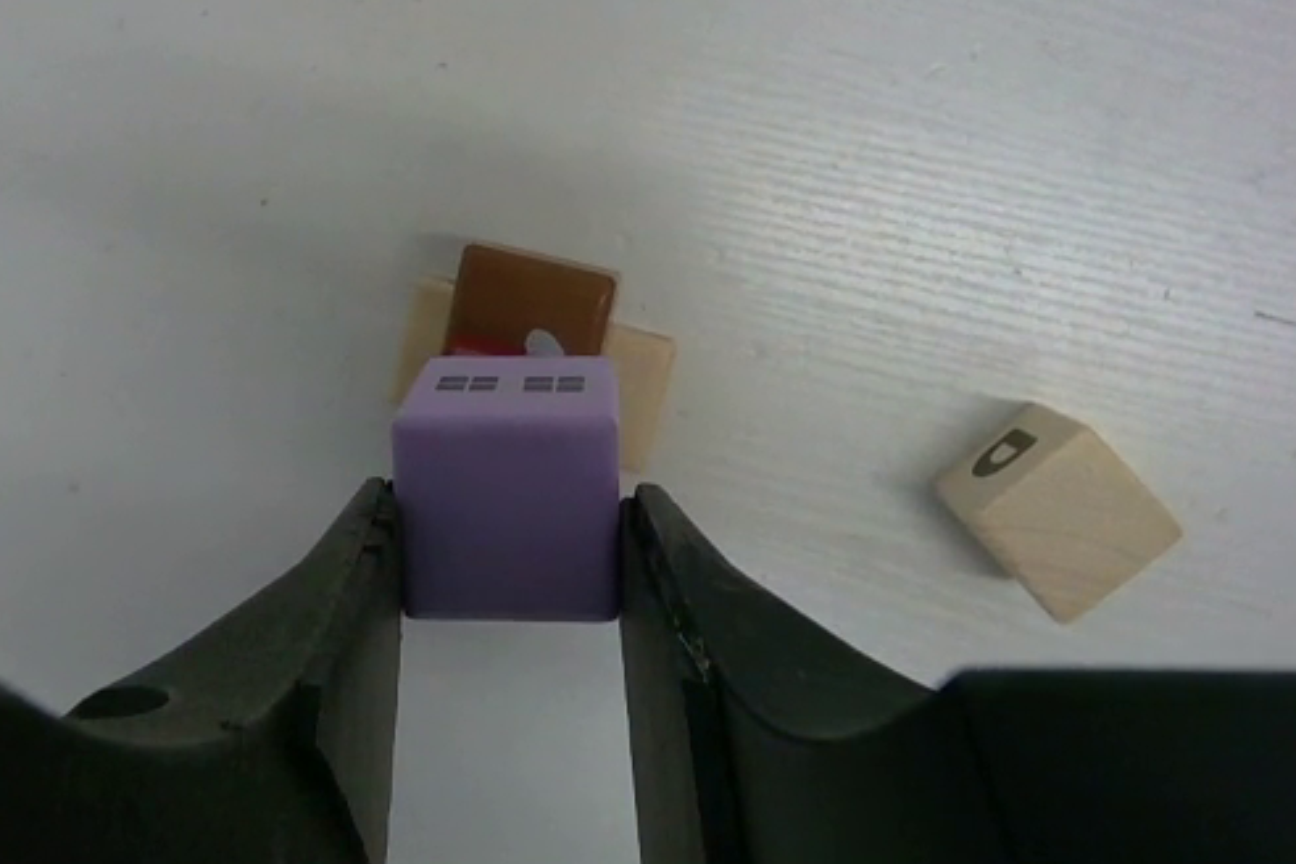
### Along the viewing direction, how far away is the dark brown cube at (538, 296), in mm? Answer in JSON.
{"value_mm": 196}

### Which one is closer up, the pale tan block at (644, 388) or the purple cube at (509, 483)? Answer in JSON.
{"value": "purple cube"}

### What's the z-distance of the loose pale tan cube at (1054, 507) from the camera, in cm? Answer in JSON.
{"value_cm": 20.1}

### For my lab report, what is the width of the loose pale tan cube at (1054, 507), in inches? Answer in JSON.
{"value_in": 1.4}

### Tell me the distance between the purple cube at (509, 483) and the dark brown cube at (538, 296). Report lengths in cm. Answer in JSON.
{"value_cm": 6.6}

